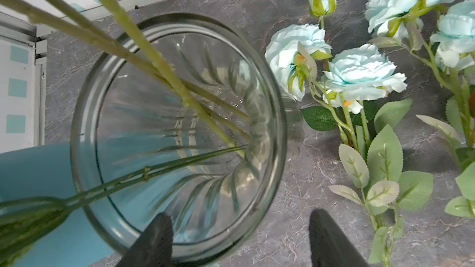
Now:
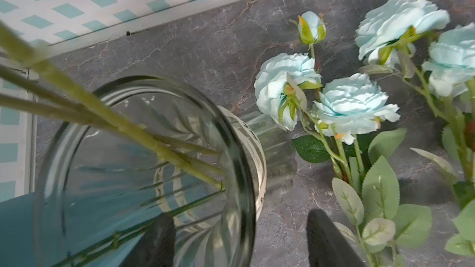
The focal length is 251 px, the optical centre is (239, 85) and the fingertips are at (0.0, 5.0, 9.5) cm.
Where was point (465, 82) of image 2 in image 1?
[472, 53]
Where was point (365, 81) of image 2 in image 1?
[375, 52]
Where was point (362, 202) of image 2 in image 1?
[368, 167]
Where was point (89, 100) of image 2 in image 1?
[131, 29]
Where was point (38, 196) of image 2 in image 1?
[74, 129]
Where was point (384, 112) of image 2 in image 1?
[392, 81]
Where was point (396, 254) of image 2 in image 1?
[398, 217]
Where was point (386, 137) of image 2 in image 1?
[391, 108]
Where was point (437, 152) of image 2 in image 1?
[441, 120]
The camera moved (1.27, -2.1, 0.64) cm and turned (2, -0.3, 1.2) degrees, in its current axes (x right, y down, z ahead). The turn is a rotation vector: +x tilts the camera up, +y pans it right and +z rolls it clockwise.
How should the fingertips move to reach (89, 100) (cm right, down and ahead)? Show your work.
In image 1: (131, 29)
Lens distortion: small, but non-square pixels can throw off triangulation
Depth ≈ 8.7 cm
Right of the camera = (x - centre x) × depth / focal length = (89 - 239) × 8.7 / 251 = -5.2 cm
Down from the camera = (y - centre y) × depth / focal length = (100 - 85) × 8.7 / 251 = 0.5 cm
Offset = (right, down, depth) - fingertips = (-5.2, 0.5, 8.7) - (0.0, 5.0, 9.5) = (-5.2, -4.5, -0.8) cm
Would closing now pinch that exact spot? no
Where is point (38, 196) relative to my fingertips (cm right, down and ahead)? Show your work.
In image 1: (74, 129)
Lens distortion: small
With the camera's turn undone = (74, 129) rotated by (-2, 0.3, -1.2) degrees = (76, 141)
Disparity in y = 141 - 196 = -55 px
Pixels from centre = 141 - 85 = 56 px
Depth = (focal length × move down - pixels from centre × move ahead) / disparity = (251 × (-2.1) - 56 × 0.64) / (-55) = (-527.1 - 35.84) / (-55) = -562.94 / (-55) = 10.2 cm
Right of the camera ≈ -8.2 cm
Down from the camera ≈ 4.2 cm
Offset = (right, down, depth) - fingertips = (-8.2, 4.2, 10.2) - (0.0, 5.0, 9.5) = (-8.2, -0.8, 0.7) cm
Would closing now pinch that exact spot? no
